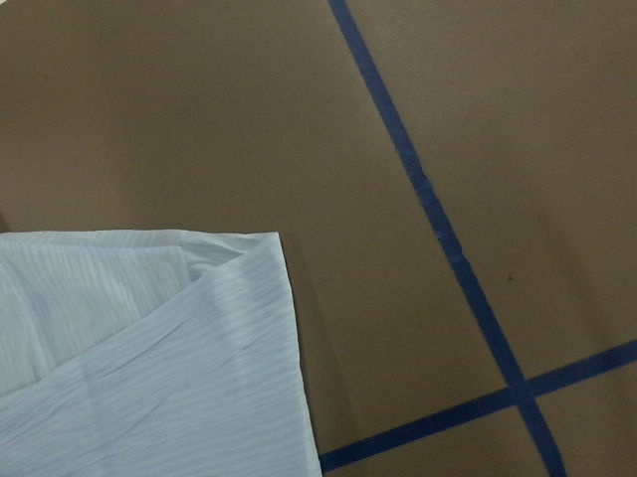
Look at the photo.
[request] Determine whether the spot at pixel <554, 37> is positioned at a distance of less than 58 cm from the camera. (Y/N)
[reply] Y
[request] Give me the range from the camera to the spot at pixel <270, 67>. Round it.
[reply] ~30 cm
[request] Need to know if the spot at pixel <35, 108> is further from the camera than the spot at pixel <280, 404>. (Y/N)
[reply] Y
[request] need distance the spot at pixel <270, 67> to the spot at pixel <280, 404>
Round it.
[reply] ~21 cm
[request] closer to camera: the spot at pixel <85, 204> or the spot at pixel <432, 347>?
[reply] the spot at pixel <432, 347>
